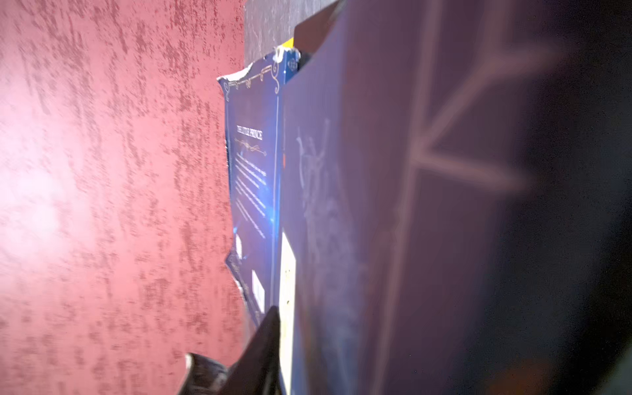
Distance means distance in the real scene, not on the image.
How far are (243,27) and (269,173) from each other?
44.7 cm

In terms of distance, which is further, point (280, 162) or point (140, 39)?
point (140, 39)

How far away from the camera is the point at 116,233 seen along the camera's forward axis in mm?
451

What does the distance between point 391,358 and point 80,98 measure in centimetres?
55.7

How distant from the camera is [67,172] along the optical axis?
392 mm

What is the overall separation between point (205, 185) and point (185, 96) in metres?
0.17

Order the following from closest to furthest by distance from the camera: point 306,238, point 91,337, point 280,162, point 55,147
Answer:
point 306,238 → point 280,162 → point 55,147 → point 91,337

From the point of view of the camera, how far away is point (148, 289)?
0.51 meters

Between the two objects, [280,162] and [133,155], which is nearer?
[280,162]

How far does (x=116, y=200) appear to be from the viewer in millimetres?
437

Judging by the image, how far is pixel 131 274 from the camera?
48.5cm

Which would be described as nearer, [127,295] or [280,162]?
[280,162]

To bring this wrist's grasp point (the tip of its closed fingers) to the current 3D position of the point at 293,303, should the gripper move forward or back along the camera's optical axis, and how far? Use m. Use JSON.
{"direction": "forward", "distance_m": 0.032}

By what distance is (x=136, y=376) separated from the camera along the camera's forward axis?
0.56m

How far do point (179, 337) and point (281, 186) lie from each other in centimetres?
66.0

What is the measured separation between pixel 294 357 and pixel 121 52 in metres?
0.52

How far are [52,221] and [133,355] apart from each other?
1.151 ft

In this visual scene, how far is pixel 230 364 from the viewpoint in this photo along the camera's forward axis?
68.6 cm

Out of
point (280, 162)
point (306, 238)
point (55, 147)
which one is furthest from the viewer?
point (55, 147)

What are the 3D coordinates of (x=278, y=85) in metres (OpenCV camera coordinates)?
(-0.019, -0.058, 0.128)

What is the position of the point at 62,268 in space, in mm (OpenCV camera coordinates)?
(-482, 135, 426)

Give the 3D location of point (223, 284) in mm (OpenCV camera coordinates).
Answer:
(-239, 230, 598)

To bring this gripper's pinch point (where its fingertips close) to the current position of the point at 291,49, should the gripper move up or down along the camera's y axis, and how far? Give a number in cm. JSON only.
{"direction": "up", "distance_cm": 12.2}

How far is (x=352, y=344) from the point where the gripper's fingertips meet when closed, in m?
0.02

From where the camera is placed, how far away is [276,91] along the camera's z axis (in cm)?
13.1

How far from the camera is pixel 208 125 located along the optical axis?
1.557 feet

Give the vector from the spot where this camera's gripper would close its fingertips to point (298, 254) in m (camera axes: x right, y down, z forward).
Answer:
(-0.008, -0.020, 0.025)
